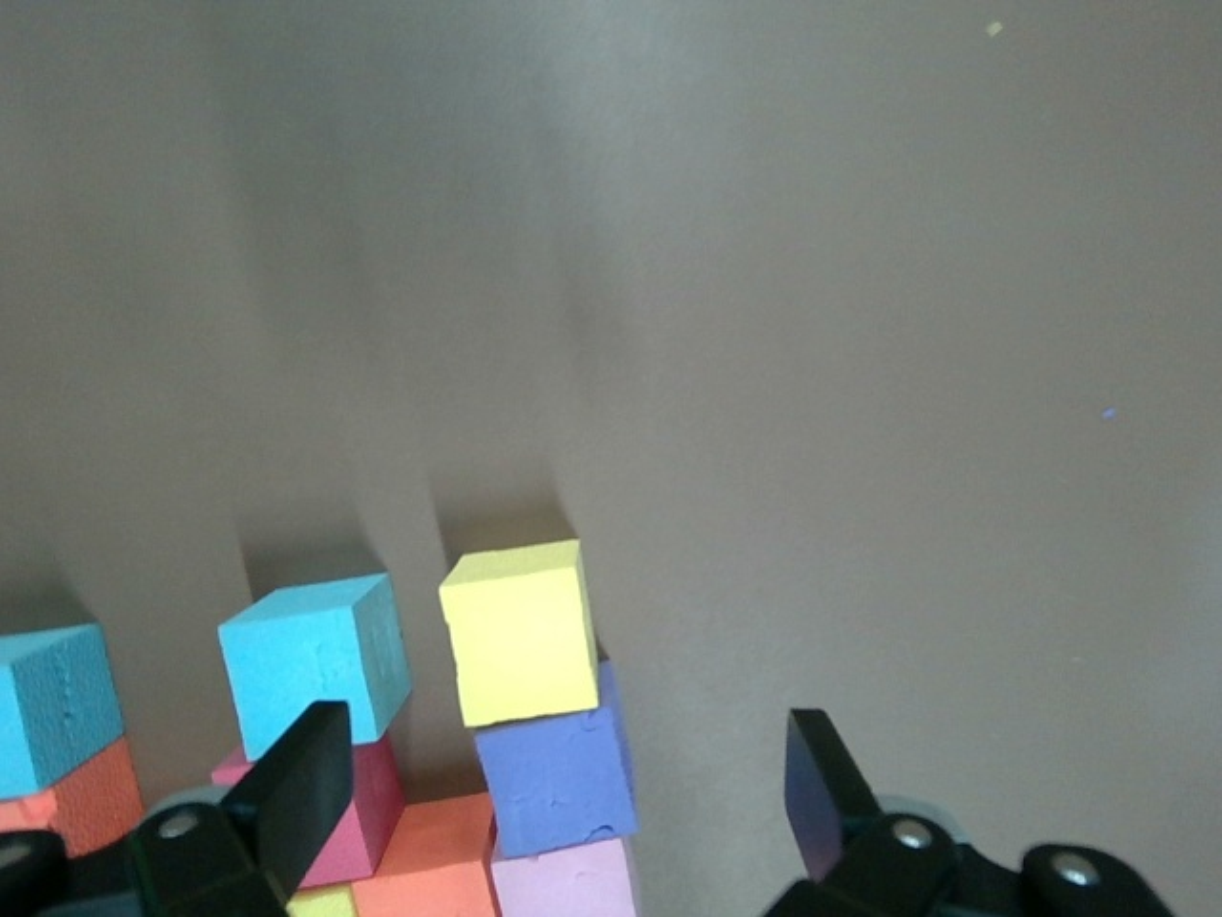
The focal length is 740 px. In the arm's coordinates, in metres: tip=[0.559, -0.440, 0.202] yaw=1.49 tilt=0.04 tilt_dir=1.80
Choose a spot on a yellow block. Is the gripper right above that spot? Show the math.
Yellow block: at (516, 606)
Spot straight below the gripper: (580, 588)
Error right in the image ≈ -0.027 m
Error up in the image ≈ -0.006 m
Image right, in the arm's axes = (cos(yaw), sin(yaw)) = (cos(1.49), sin(1.49)) = (0.081, 0.997)
Image up, in the arm's axes = (-sin(yaw), cos(yaw)) = (-0.997, 0.081)
Move = error right × image right + error up × image up = -0.027 × (0.081, 0.997) + (-0.006) × (-0.997, 0.081) = (0.004, -0.027) m
Goal = tip + move = (0.559, -0.440) + (0.004, -0.027) = (0.563, -0.467) m
Length of the move = √(0.004² + (-0.027)²) = 0.027 m
Lined up (within 0.02 m)? 0.027 ≥ 0.02, so no
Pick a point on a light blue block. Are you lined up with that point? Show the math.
Light blue block: at (325, 640)
Spot straight below the gripper: (580, 588)
Error right in the image ≈ -0.109 m
Error up in the image ≈ -0.020 m
Image right, in the arm's axes = (cos(yaw), sin(yaw)) = (cos(1.49), sin(1.49)) = (0.081, 0.997)
Image up, in the arm's axes = (-sin(yaw), cos(yaw)) = (-0.997, 0.081)
Move = error right × image right + error up × image up = -0.109 × (0.081, 0.997) + (-0.020) × (-0.997, 0.081) = (0.011, -0.110) m
Goal = tip + move = (0.559, -0.440) + (0.011, -0.110) = (0.570, -0.550) m
Length of the move = √(0.011² + (-0.110)²) = 0.111 m
Lined up (within 0.02 m)? 0.111 ≥ 0.02, so no
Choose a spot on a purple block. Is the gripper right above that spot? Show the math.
Purple block: at (558, 772)
Spot straight below the gripper: (580, 588)
Error right in the image ≈ -0.011 m
Error up in the image ≈ -0.082 m
Image right, in the arm's axes = (cos(yaw), sin(yaw)) = (cos(1.49), sin(1.49)) = (0.081, 0.997)
Image up, in the arm's axes = (-sin(yaw), cos(yaw)) = (-0.997, 0.081)
Move = error right × image right + error up × image up = -0.011 × (0.081, 0.997) + (-0.082) × (-0.997, 0.081) = (0.081, -0.018) m
Goal = tip + move = (0.559, -0.440) + (0.081, -0.018) = (0.640, -0.458) m
Length of the move = √(0.081² + (-0.018)²) = 0.083 m
Lined up (within 0.02 m)? 0.083 ≥ 0.02, so no
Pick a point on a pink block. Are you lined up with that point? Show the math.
Pink block: at (354, 849)
Spot straight below the gripper: (580, 588)
Error right in the image ≈ -0.102 m
Error up in the image ≈ -0.115 m
Image right, in the arm's axes = (cos(yaw), sin(yaw)) = (cos(1.49), sin(1.49)) = (0.081, 0.997)
Image up, in the arm's axes = (-sin(yaw), cos(yaw)) = (-0.997, 0.081)
Move = error right × image right + error up × image up = -0.102 × (0.081, 0.997) + (-0.115) × (-0.997, 0.081) = (0.106, -0.111) m
Goal = tip + move = (0.559, -0.440) + (0.106, -0.111) = (0.665, -0.551) m
Length of the move = √(0.106² + (-0.111)²) = 0.153 m
Lined up (within 0.02 m)? 0.153 ≥ 0.02, so no
